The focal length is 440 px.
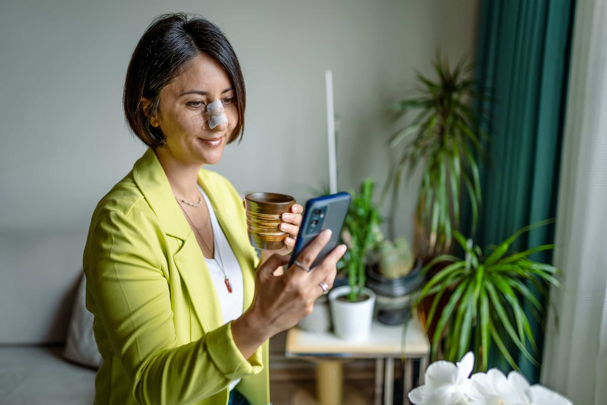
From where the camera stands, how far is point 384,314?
72.7 inches

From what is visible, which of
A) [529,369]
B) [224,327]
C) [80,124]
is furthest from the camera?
[80,124]

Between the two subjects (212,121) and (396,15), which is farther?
(396,15)

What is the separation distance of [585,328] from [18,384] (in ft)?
6.58

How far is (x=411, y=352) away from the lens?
5.47 ft

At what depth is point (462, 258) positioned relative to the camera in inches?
86.0

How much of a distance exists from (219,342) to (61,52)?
1.76 m

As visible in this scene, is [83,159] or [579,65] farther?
[83,159]

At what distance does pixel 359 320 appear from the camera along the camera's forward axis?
1.72 metres

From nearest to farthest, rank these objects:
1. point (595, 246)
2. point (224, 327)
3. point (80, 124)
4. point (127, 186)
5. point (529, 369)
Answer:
point (224, 327), point (127, 186), point (595, 246), point (529, 369), point (80, 124)

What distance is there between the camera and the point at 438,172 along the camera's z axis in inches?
75.0

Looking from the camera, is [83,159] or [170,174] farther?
[83,159]

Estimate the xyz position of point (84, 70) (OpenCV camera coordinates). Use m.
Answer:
(-0.97, -0.58, 1.95)

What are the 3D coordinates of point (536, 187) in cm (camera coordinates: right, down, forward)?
(82, -5, 157)

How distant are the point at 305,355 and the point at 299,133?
101 cm

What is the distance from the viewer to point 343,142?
7.12 feet

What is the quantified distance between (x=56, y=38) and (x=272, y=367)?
6.18 feet

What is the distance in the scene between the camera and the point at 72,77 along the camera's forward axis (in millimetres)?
1959

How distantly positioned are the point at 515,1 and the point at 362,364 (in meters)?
1.85

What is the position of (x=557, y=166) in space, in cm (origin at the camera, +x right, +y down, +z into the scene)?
(88, -12, 154)

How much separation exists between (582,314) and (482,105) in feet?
3.57

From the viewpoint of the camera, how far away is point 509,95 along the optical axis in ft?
5.97

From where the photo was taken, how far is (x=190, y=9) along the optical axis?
1878mm
